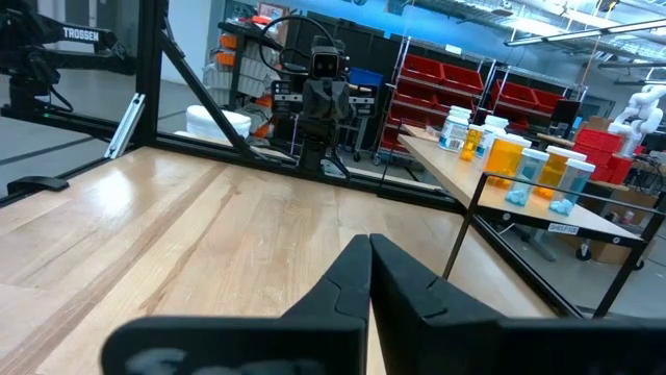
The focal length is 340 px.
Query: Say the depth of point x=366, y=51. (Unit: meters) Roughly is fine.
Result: approx. 4.3 m
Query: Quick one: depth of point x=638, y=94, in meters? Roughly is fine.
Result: approx. 2.7 m
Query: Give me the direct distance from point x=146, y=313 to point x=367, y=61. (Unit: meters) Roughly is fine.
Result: approx. 4.4 m
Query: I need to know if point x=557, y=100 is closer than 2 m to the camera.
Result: no
